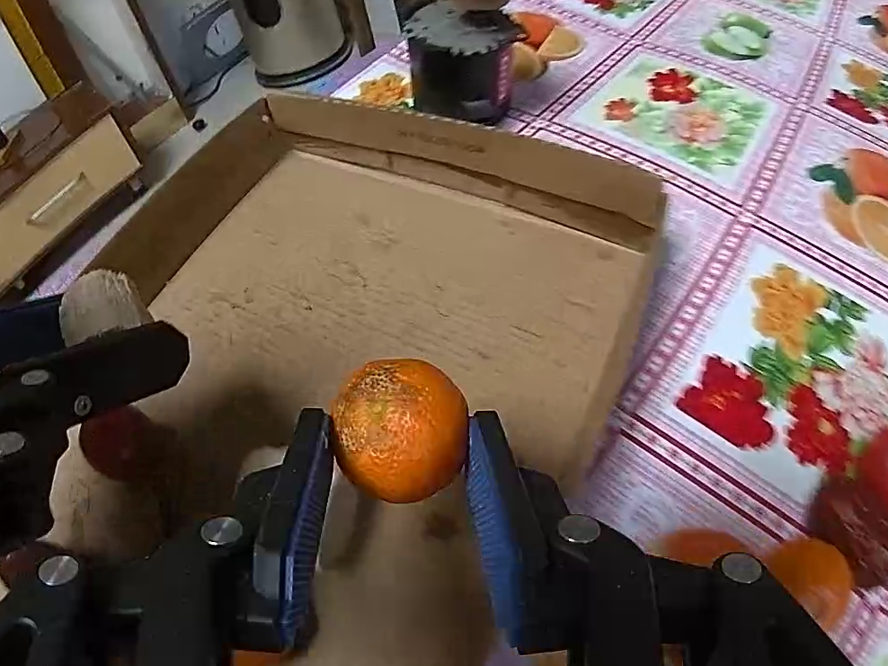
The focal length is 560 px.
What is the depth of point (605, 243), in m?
0.223
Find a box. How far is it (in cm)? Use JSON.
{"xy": [323, 238], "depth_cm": 25.1}
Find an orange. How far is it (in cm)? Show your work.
Location: (403, 421)
Edges: (399, 359), (399, 502)
Apparent size = 502 - 359 = 143 px
Real size ≈ 3.1 cm
Depth = focal length * real size / apparent size = 560 * 3.1 / 143 = 12.1 cm
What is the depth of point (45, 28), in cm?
143.3
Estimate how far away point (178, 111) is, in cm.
187.3
